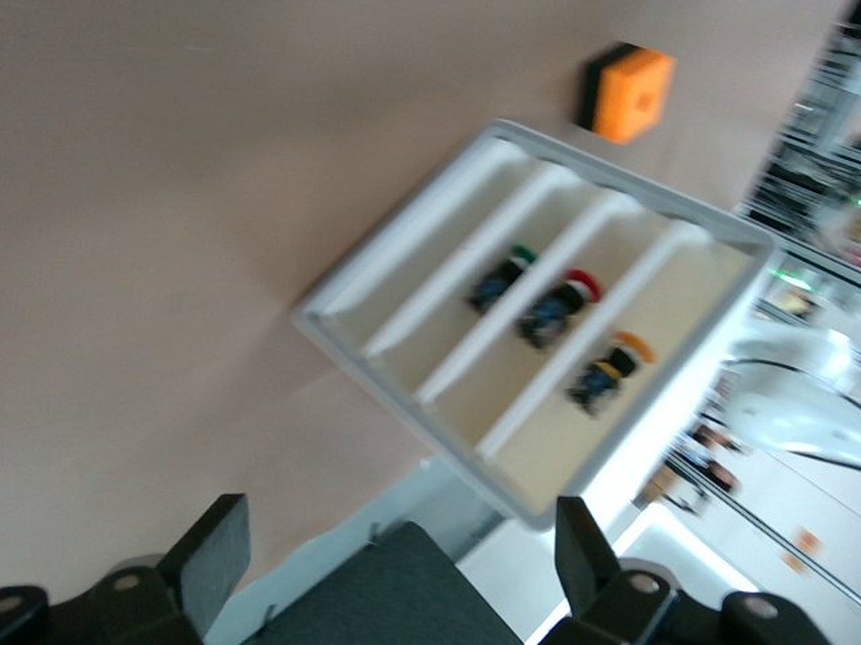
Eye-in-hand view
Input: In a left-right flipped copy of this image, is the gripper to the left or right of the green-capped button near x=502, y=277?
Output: right
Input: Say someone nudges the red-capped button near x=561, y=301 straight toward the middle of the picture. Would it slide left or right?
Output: left
